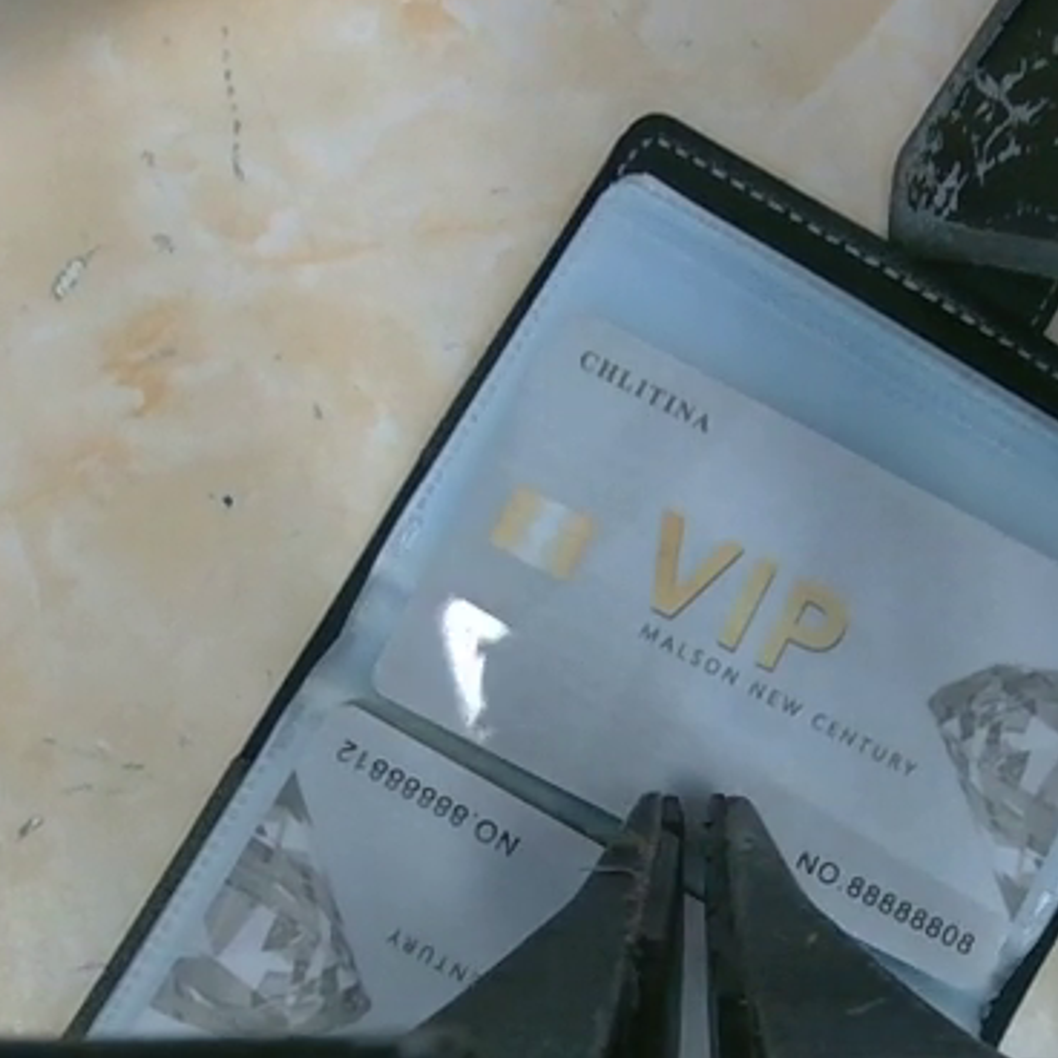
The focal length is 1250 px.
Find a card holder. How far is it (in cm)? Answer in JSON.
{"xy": [746, 395], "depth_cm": 15.8}
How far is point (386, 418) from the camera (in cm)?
16.6
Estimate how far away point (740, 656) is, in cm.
15.5
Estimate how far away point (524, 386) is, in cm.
15.4
